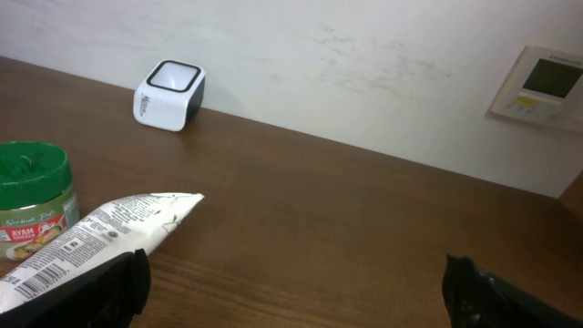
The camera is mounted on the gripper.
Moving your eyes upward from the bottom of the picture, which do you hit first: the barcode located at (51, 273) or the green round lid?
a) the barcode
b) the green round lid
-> a
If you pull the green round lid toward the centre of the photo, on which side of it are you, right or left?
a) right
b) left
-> a
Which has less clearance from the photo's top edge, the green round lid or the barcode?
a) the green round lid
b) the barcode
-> a
